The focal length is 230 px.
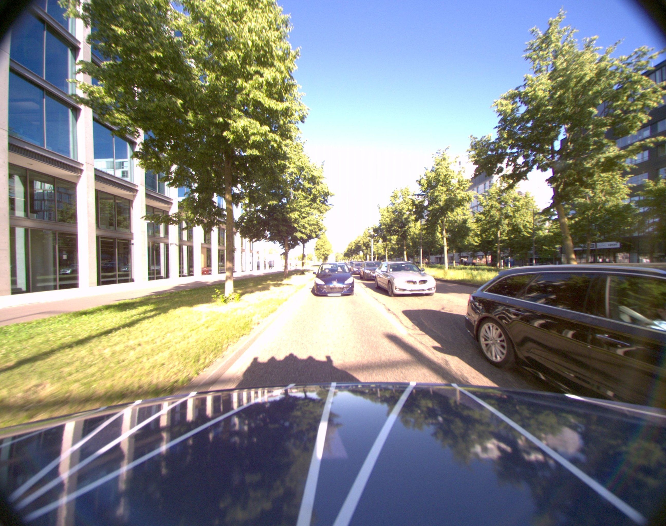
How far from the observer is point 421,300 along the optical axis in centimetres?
981

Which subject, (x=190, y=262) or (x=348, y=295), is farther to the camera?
(x=190, y=262)

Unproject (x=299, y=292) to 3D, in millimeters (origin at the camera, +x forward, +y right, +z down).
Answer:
(11907, -1751, 1373)

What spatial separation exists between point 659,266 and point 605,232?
1581 cm

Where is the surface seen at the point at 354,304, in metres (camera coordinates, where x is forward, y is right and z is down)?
(9.08, 0.81, 1.50)

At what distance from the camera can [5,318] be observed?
7219mm

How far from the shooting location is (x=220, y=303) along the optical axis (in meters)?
7.96

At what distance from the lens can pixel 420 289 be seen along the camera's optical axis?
9.08 meters

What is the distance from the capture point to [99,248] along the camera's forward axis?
16.3m

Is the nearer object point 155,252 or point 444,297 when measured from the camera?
point 444,297

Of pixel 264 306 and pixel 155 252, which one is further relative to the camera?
pixel 155 252

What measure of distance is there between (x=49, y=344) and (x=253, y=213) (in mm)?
11683

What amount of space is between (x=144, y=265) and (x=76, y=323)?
13230 mm

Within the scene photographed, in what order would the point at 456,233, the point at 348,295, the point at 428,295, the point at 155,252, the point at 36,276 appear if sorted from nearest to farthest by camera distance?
the point at 428,295, the point at 348,295, the point at 36,276, the point at 155,252, the point at 456,233

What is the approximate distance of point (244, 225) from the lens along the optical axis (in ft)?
52.0

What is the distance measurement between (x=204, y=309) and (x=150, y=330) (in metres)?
2.51

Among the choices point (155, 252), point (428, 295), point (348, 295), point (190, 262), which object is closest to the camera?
point (428, 295)

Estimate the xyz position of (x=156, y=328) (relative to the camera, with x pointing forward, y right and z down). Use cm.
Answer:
(567, -430, 152)

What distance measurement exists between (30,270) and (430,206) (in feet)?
82.3

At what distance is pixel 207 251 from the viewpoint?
30.3 metres

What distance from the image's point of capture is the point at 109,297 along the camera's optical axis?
11.2 metres

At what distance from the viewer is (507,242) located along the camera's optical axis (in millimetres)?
37475

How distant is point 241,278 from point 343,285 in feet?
53.9
